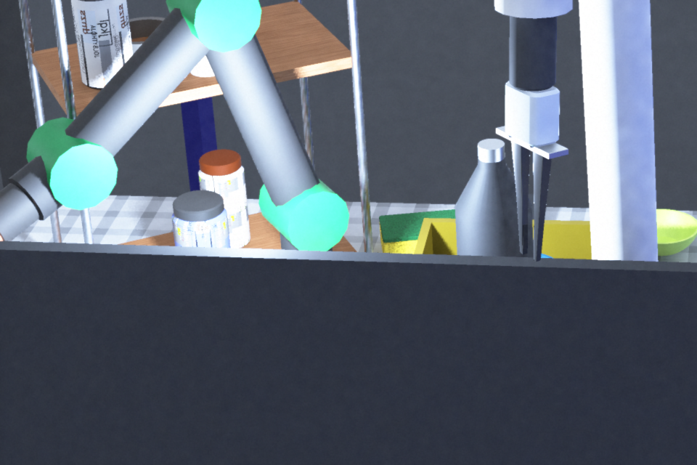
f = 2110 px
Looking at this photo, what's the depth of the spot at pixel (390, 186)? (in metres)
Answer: Approx. 5.04 meters.
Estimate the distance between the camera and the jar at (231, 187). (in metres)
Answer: Approx. 2.78 meters.
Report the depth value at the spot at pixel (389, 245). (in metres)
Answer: Approx. 2.78 meters.
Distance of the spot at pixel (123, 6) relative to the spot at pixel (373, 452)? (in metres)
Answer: Approx. 0.64 meters.
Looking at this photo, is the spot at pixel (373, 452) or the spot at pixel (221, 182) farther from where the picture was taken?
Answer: The spot at pixel (221, 182).
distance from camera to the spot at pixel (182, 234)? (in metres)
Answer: Approx. 2.70 meters.
